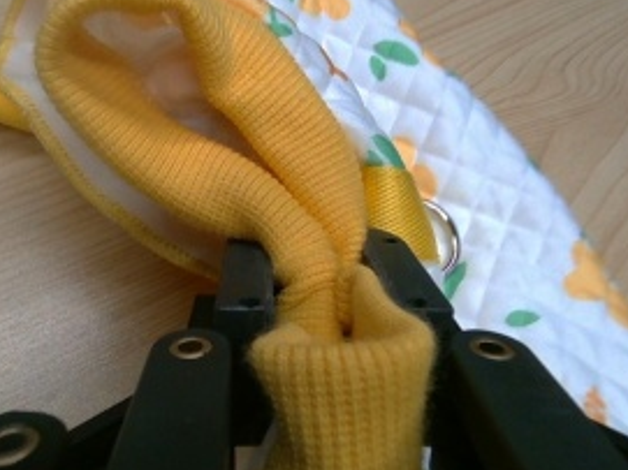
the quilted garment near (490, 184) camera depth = 0.147 m
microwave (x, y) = microwave not visible
